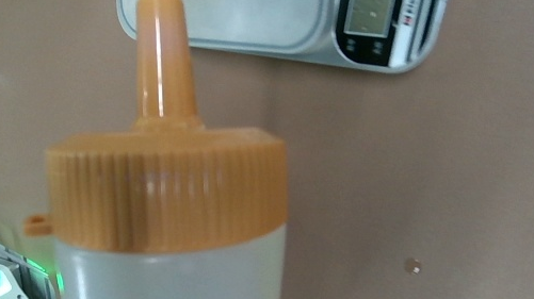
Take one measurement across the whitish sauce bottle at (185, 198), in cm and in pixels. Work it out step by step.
Physical span ≈ 5.1 cm
Endpoints: (49, 198), (287, 198)
Apparent span = 287 − 49 = 238 px
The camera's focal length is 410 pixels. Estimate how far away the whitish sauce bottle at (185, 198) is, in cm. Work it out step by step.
Depth = focal length × physical span ÷ apparent span = 410 × 5.1 ÷ 238 = 8.8 cm
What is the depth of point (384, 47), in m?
0.217
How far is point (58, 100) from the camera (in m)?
0.400
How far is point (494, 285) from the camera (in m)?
0.248
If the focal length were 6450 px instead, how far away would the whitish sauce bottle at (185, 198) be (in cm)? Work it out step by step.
Depth = focal length × physical span ÷ apparent span = 6450 × 5.1 ÷ 238 = 138.2 cm
